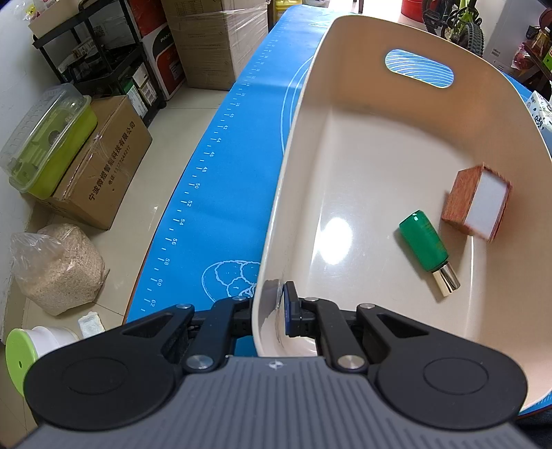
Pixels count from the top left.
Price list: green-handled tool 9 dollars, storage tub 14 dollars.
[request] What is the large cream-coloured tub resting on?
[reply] It is resting on a blue mat with white markings.
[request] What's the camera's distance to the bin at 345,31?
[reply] 18.3 cm
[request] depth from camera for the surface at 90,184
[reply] 57.9 cm
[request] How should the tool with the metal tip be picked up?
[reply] Grip it by its green handle.
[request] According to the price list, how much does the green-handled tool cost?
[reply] 9 dollars
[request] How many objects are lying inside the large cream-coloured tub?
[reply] There are two objects inside the tub.
